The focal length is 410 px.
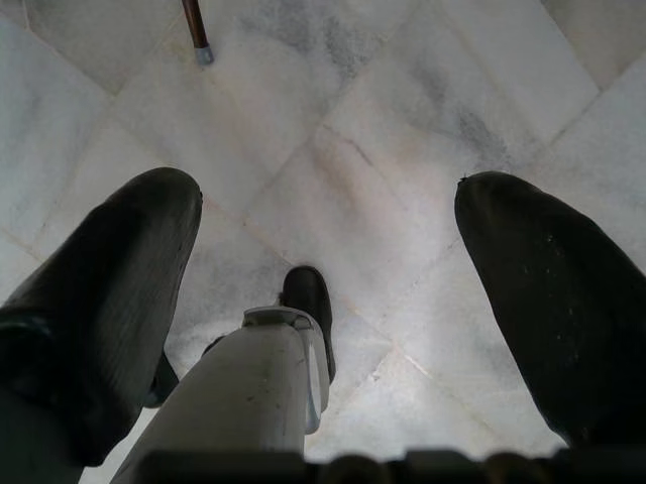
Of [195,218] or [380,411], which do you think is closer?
[195,218]

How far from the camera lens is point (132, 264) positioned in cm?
6.7

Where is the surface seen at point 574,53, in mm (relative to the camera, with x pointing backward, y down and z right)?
(-588, -263, 366)

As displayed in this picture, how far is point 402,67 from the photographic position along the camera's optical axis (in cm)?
59.9

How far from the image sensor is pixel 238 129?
611mm

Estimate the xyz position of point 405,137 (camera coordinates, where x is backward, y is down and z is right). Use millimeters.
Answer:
(-595, -143, 121)

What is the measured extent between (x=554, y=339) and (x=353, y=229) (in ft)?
1.751

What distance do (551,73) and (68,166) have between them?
2.423 ft

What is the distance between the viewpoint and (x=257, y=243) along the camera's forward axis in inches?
23.97

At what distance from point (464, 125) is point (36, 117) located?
655 mm

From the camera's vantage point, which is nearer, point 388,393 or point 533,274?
point 533,274

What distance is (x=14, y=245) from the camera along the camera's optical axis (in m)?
0.635

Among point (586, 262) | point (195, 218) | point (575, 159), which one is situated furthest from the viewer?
point (575, 159)

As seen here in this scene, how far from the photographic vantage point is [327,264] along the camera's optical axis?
60.5cm

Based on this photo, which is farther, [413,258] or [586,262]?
[413,258]

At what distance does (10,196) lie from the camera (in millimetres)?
638

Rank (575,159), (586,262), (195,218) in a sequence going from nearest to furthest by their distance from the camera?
(586,262) < (195,218) < (575,159)

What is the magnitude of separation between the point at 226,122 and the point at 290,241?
0.665 ft

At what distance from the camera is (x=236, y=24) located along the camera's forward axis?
613 mm

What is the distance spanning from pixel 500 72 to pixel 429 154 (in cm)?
15.9

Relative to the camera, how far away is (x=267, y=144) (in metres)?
0.607

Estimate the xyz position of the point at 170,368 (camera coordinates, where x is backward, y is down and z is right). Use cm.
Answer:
(-62.9, 20.7, -23.6)

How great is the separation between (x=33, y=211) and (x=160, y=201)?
69.2cm
